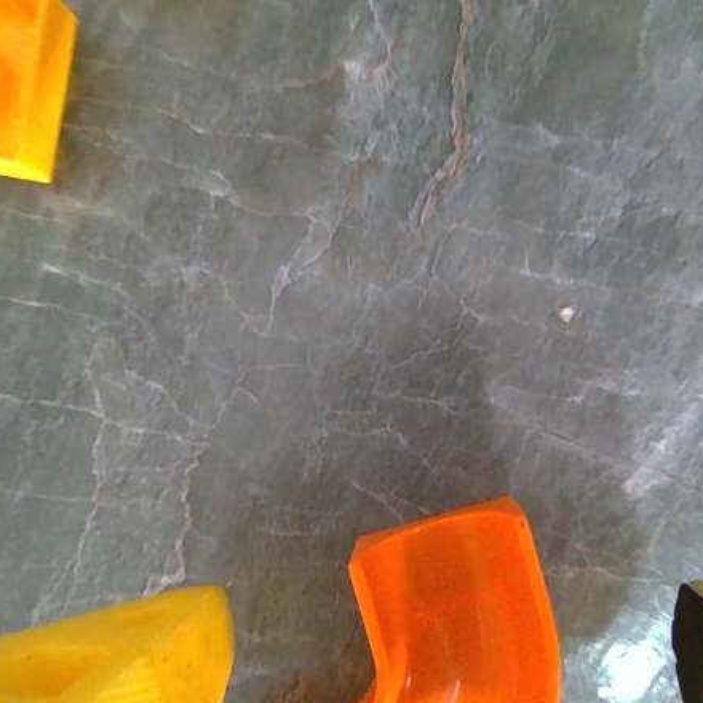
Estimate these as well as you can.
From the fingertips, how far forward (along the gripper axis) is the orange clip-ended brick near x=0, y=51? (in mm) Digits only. 55
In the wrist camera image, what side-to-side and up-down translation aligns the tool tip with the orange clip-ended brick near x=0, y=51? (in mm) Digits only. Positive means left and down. 79, -77
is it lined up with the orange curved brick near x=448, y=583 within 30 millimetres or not Yes.
